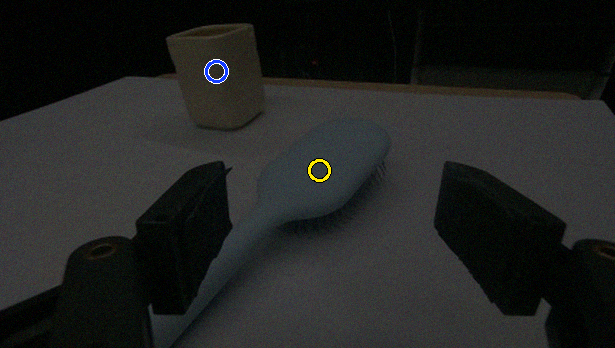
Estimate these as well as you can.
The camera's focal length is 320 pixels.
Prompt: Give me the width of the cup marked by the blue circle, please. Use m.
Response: The real-world width of the cup marked by the blue circle is close to 0.091 m.

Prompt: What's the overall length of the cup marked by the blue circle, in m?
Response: The estimated length of the cup marked by the blue circle is 0.133 m.

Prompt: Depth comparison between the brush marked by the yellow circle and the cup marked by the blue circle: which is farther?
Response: Of the brush marked by the yellow circle and the cup marked by the blue circle, the one sitting further away is the cup.

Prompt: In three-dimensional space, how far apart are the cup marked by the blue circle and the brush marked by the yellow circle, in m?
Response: The brush marked by the yellow circle lies at a distance from the cup marked by the blue circle of about 0.193 m.

